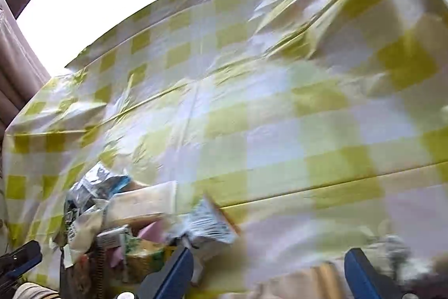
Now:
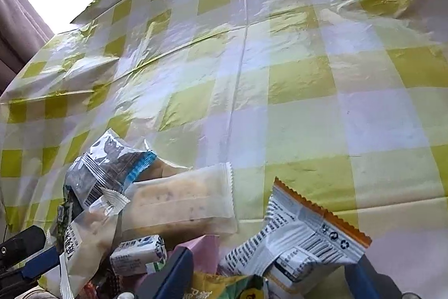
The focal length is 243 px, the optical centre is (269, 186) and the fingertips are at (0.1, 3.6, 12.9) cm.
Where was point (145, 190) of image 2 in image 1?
[121, 198]
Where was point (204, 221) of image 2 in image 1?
[156, 215]
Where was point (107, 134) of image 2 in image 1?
[98, 164]
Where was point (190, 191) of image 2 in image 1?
[150, 198]
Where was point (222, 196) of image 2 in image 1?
[169, 200]
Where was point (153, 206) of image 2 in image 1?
[125, 207]
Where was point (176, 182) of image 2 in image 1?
[141, 193]
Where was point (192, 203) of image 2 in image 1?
[150, 205]
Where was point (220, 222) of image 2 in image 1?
[165, 216]
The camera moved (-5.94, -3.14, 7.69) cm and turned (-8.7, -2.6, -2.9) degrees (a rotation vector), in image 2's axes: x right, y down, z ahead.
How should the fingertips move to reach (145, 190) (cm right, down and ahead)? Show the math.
In image 1: (121, 198)
Lens distortion: noticeable, but triangulation still works here
With the camera's turn undone = (121, 198) rotated by (8.7, 2.6, 2.9) degrees = (135, 154)
Disparity in y = 154 - 190 = -36 px
Pixels from centre = 154 - 186 = -32 px
Depth = (focal length * move down - pixels from centre * move ahead) / disparity = (243 * (-3.14) - (-32) * 7.69) / (-36) = (-763.02 - (-246.08)) / (-36) = -516.94 / (-36) = 14.4 cm
Right of the camera ≈ -8.1 cm
Down from the camera ≈ 0.2 cm
Offset = (right, down, depth) - fingertips = (-8.1, 0.2, 14.4) - (0.1, 3.6, 12.9) = (-8.2, -3.4, 1.5) cm
Between the fingers? no
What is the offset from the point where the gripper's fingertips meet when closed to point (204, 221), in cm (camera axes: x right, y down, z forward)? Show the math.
In image 1: (156, 215)
Lens distortion: noticeable, but triangulation still works here
With the camera's turn undone = (156, 215) rotated by (8.7, 2.6, 2.9) degrees = (169, 172)
Disparity in y = 172 - 221 = -49 px
Pixels from centre = 172 - 186 = -14 px
Depth = (focal length * move down - pixels from centre * move ahead) / disparity = (243 * (-3.14) - (-14) * 7.69) / (-49) = (-763.02 - (-107.66)) / (-49) = -655.36 / (-49) = 13.4 cm
Right of the camera = (x - centre x) * depth / focal length = (204 - 269) * 13.4 / 243 = -3.6 cm
Down from the camera = (y - centre y) * depth / focal length = (221 - 186) * 13.4 / 243 = 1.9 cm
Offset = (right, down, depth) - fingertips = (-3.6, 1.9, 13.4) - (0.1, 3.6, 12.9) = (-3.7, -1.7, 0.5) cm
Between the fingers? maybe
